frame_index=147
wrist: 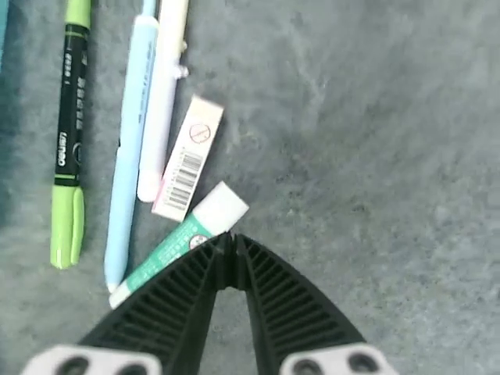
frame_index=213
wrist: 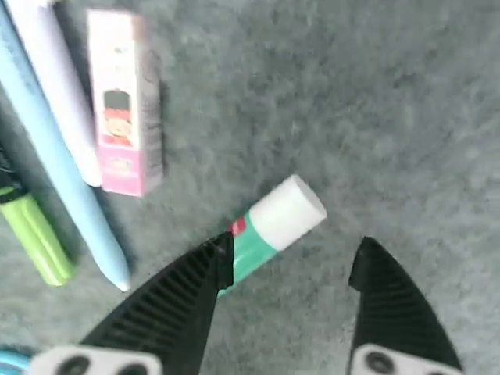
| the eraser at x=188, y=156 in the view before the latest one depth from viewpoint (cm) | 17.1 |
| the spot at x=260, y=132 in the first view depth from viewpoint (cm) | 18.5 |
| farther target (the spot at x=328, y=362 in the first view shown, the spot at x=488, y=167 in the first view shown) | spot at x=488, y=167 in the first view shown |
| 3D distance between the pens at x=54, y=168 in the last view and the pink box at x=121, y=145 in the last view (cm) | 3.0 |
